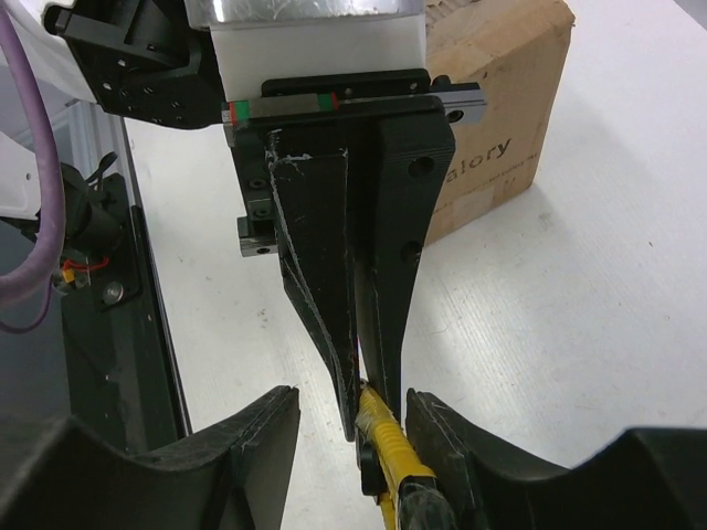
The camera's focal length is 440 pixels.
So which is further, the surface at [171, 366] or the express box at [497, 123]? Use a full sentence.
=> Measured from the camera, the farther of the surface at [171, 366] and the express box at [497, 123] is the surface at [171, 366].
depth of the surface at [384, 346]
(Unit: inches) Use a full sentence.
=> From the lens, the surface at [384, 346] is about 6.1 inches away.
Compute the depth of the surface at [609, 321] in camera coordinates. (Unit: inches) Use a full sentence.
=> The estimated depth of the surface at [609, 321] from the camera is 15.5 inches.
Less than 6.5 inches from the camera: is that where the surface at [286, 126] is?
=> Yes.
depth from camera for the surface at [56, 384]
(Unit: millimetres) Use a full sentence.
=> Relative to the camera, the surface at [56, 384] sits at a depth of 535 millimetres.
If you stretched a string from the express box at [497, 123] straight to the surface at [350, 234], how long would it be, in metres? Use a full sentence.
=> Measured in 3D, the distance from the express box at [497, 123] to the surface at [350, 234] is 0.231 metres.
